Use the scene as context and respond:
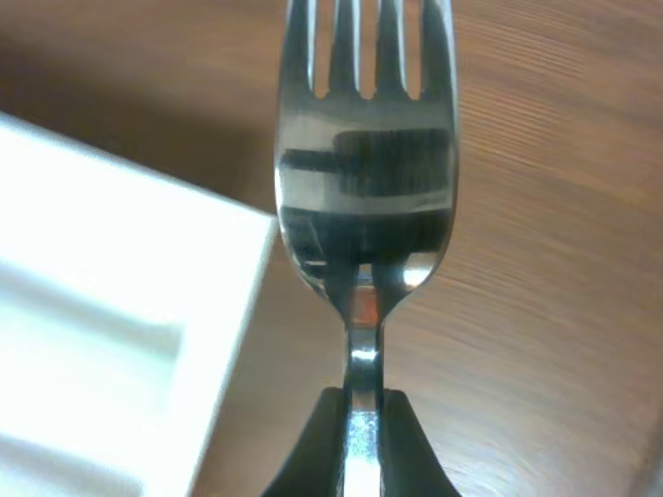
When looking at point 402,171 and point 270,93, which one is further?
point 270,93

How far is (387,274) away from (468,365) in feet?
0.630

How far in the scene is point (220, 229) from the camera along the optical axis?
212 mm

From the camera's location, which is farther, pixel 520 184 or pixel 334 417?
pixel 520 184

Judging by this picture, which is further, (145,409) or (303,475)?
(145,409)

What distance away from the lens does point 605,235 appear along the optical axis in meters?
0.232

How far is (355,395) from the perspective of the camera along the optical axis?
0.296ft

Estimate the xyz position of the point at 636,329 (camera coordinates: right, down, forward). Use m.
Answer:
(0.167, 0.044, 0.234)

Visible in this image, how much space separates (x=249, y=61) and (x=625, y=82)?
0.202 metres

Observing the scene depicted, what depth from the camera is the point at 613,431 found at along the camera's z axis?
9.47 inches

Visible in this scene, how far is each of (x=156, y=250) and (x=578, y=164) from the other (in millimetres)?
241

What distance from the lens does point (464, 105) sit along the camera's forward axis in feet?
0.777

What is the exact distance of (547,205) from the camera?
235 mm

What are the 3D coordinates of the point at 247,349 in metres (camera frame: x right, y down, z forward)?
(-0.048, 0.060, 0.267)

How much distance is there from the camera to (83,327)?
27.5 centimetres

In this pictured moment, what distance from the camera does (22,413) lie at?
0.290 meters

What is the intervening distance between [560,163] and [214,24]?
20.4cm
